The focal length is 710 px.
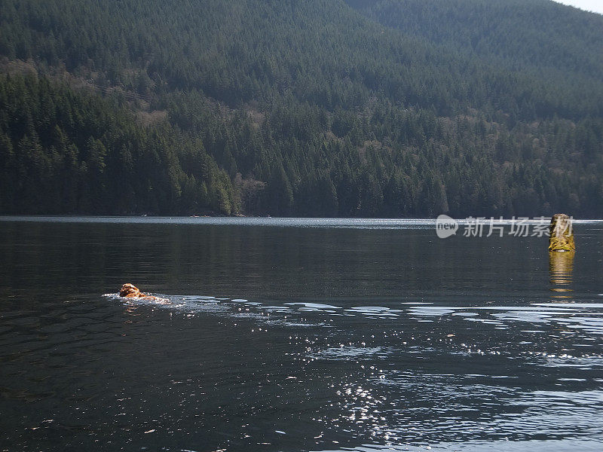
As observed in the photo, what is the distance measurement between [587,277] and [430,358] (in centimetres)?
3339

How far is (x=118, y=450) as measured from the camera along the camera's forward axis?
15.1m

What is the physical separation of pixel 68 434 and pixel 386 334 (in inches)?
583

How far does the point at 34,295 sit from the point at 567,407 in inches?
1109

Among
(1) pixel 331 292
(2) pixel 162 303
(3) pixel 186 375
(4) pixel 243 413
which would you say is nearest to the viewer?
(4) pixel 243 413

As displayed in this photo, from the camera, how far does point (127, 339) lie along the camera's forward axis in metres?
26.1

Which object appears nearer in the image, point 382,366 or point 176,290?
point 382,366

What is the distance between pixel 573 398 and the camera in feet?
62.5

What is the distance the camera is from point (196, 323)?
29.8 m

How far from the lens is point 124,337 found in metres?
26.5

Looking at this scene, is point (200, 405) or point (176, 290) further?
point (176, 290)

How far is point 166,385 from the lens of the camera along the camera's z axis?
19.9m

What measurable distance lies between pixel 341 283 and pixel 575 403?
2826 cm

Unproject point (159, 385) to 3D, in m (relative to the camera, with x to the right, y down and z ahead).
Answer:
(-3.95, 4.43, 19.84)

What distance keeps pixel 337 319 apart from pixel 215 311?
5.89m

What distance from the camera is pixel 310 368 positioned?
2212cm

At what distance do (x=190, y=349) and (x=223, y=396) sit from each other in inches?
224

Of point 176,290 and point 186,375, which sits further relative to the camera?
point 176,290

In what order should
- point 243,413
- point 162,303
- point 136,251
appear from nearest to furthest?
point 243,413 < point 162,303 < point 136,251

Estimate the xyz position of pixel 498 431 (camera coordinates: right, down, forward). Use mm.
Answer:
(4562, 4754, 16531)

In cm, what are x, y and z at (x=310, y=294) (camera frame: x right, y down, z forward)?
(50, 391, 4094)

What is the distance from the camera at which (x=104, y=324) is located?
2919cm

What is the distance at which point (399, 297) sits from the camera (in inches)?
1563
